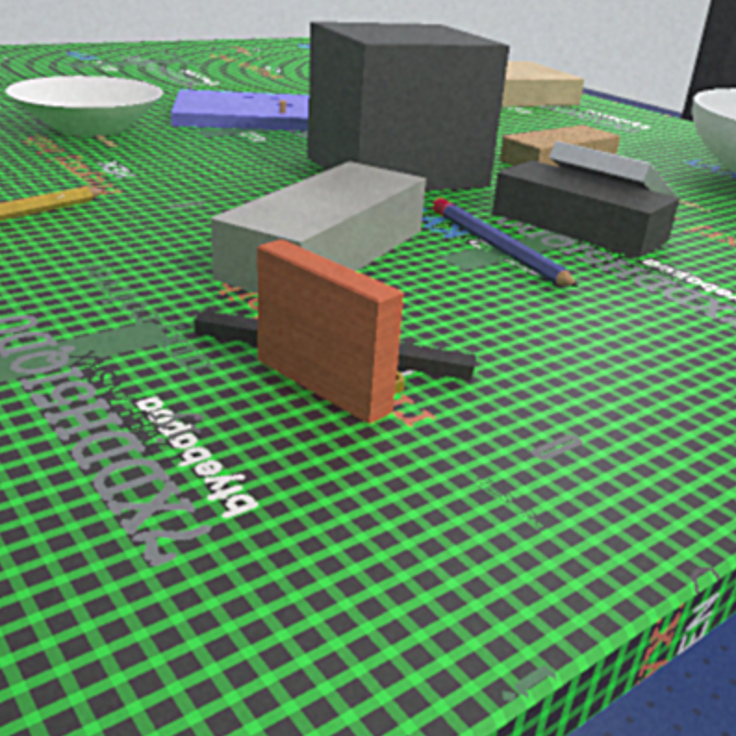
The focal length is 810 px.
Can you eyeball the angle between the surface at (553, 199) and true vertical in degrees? 1
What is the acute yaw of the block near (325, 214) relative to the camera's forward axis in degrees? 27
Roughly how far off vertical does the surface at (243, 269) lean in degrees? 0
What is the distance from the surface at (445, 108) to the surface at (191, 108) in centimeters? 23.9
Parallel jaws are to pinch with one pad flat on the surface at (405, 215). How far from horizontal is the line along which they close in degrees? 0
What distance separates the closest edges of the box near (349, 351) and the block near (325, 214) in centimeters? 4.5
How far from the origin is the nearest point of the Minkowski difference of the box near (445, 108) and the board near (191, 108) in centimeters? 6.2
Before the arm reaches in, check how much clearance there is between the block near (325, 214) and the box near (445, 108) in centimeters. 3.3
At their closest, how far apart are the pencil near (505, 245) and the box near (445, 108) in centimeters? 3.9
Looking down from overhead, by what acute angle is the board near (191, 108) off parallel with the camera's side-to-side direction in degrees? 7
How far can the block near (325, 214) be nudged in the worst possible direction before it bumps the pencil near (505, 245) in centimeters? 2.3
